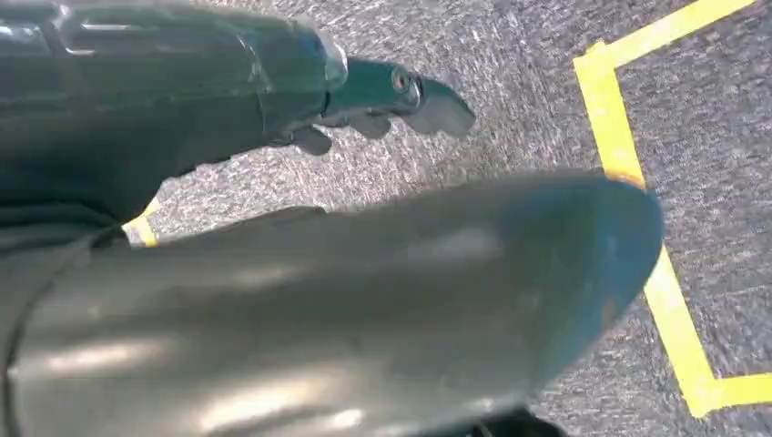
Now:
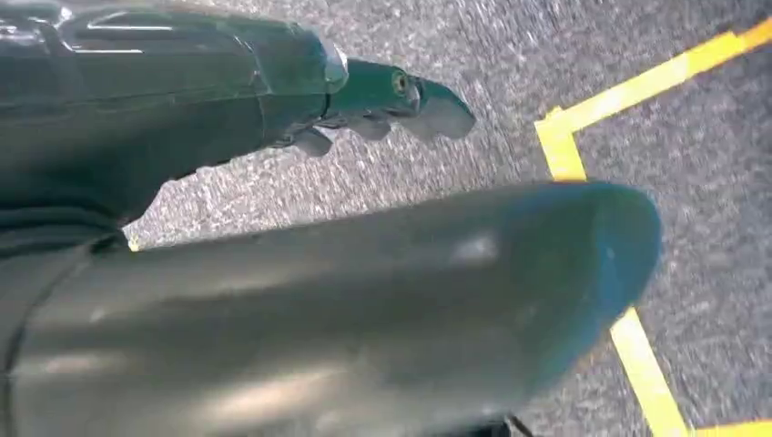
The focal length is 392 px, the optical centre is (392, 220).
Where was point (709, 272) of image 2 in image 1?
[755, 219]
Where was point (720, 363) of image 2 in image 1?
[756, 313]
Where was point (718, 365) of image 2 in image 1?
[754, 314]
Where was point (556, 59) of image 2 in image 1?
out of view
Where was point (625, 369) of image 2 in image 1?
[655, 318]
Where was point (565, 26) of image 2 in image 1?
out of view
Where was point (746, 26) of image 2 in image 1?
out of view
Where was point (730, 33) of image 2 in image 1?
out of view
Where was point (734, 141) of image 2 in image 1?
out of view
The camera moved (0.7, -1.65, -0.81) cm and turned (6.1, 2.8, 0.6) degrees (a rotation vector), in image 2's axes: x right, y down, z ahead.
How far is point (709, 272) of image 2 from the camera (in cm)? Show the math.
Same point in image 1: (755, 219)
Lens distortion: small
With the camera's turn undone = (755, 219) rotated by (-6.1, -2.8, -0.6) degrees = (723, 256)
Shift in y = 256 − 272 = -16 px
Pixels from centre = 256 − 220 = 36 px
Depth = (focal length × move down − pixels from centre × move ahead) ÷ shift = (392 × (-1.65) − 36 × (-0.81)) ÷ (-16) = (-646.8 − (-29.16)) ÷ (-16) = -617.64 ÷ (-16) = 38.6 cm
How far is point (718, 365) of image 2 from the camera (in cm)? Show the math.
Same point in image 1: (754, 314)
Lens distortion: small
With the camera's turn undone = (754, 314) rotated by (-6.1, -2.8, -0.6) degrees = (731, 351)
Shift in y = 351 − 365 = -14 px
Pixels from centre = 351 − 220 = 131 px
Depth = (focal length × move down − pixels from centre × move ahead) ÷ shift = (392 × (-1.65) − 131 × (-0.81)) ÷ (-14) = (-646.8 − (-106.11)) ÷ (-14) = -540.69 ÷ (-14) = 38.6 cm
